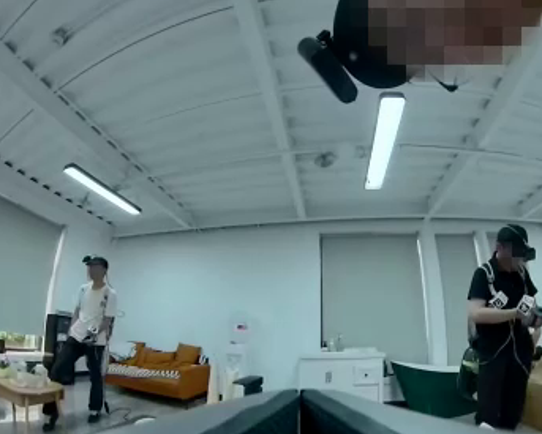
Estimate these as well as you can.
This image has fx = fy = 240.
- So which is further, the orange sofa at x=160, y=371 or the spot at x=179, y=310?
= spot at x=179, y=310
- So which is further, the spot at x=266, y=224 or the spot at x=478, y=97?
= spot at x=266, y=224
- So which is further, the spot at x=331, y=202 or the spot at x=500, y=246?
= spot at x=331, y=202
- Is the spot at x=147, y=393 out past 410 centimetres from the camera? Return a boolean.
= false
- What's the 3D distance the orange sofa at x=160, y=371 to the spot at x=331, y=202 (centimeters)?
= 328
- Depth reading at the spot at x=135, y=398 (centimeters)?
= 224
